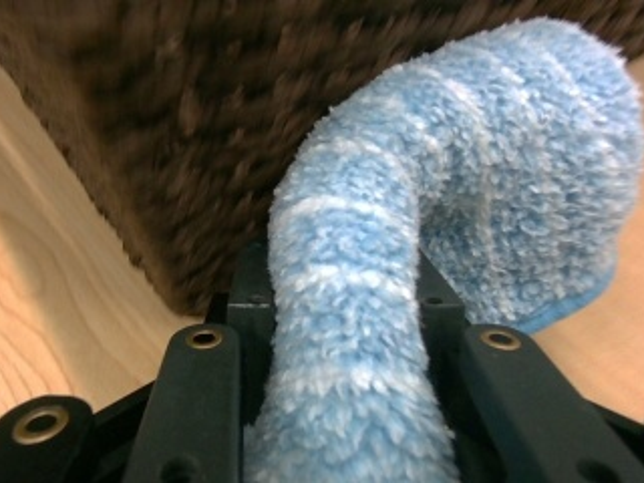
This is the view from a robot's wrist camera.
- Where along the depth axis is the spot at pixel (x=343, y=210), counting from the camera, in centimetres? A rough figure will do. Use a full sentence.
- The estimated depth of the spot at pixel (x=343, y=210) from the camera is 8 cm.
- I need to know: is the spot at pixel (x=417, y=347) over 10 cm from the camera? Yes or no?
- no
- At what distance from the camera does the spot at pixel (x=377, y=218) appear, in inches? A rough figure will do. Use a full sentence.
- In camera coordinates, the spot at pixel (x=377, y=218) has a depth of 3 in.
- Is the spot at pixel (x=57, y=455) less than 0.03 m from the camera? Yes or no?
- no
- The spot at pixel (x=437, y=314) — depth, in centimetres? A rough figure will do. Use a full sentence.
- The camera is separated from the spot at pixel (x=437, y=314) by 8 cm.
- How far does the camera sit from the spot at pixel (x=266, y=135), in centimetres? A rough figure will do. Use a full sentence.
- The z-distance from the camera to the spot at pixel (x=266, y=135) is 9 cm.
